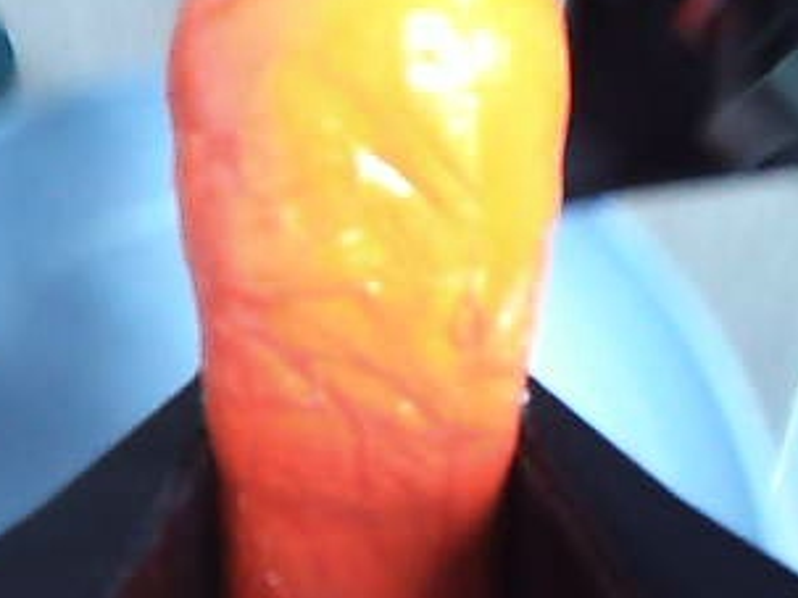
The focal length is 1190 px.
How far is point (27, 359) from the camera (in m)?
0.331
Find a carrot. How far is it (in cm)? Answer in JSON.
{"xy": [370, 75], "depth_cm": 9.6}
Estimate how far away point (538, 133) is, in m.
0.103
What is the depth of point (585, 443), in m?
0.111
